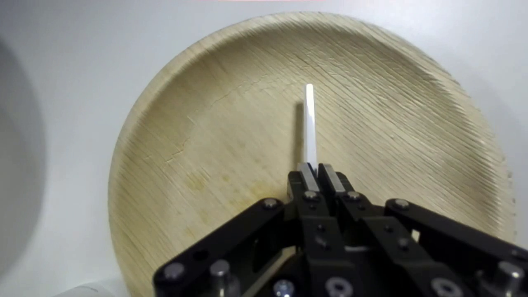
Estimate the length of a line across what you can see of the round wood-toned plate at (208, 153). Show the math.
Real size ≈ 22.9 cm
Edge pixels: (111, 170), (480, 114)
Size in pixels = √((480 − 111)² + (170 − 114)²) = 373 px
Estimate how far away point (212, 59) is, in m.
0.190
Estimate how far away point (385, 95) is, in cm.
19.9
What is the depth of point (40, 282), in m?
0.235
